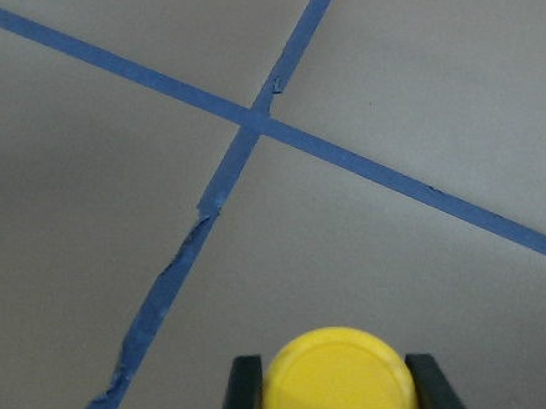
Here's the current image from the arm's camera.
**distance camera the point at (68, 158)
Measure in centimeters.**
~25.0cm.

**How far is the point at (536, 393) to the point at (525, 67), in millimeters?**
~170mm.

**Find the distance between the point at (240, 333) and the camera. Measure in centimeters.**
~22.8cm.

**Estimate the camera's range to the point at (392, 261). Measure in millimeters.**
~249mm.

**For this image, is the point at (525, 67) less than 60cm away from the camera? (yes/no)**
Yes.

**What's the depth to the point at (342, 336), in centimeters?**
~14.6cm.

